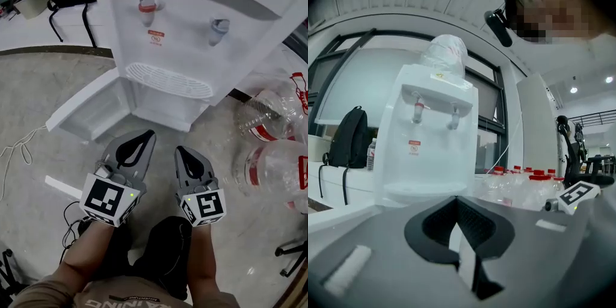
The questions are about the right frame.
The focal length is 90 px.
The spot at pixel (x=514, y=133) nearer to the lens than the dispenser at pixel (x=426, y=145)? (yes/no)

No

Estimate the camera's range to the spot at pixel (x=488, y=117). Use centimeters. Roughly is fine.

The distance between the lens and the spot at pixel (x=488, y=117) is 138 cm.

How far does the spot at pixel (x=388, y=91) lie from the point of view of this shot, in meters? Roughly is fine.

From where the picture was taken, the spot at pixel (x=388, y=91) is about 0.67 m away.

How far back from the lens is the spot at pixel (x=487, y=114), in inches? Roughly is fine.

From the lens, the spot at pixel (x=487, y=114) is about 53 in away.

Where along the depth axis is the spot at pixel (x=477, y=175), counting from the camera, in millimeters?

The range from the camera to the spot at pixel (x=477, y=175) is 1031 mm.

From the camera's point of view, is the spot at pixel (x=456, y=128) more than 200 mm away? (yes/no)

Yes

